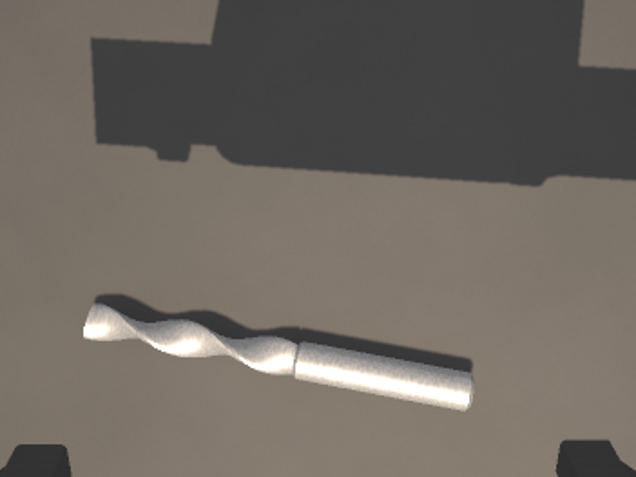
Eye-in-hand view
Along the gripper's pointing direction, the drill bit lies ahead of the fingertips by 3 inches.
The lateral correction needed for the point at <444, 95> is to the right.
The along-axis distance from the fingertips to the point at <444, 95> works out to 4 inches.
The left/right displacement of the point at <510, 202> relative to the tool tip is 2 inches to the right.
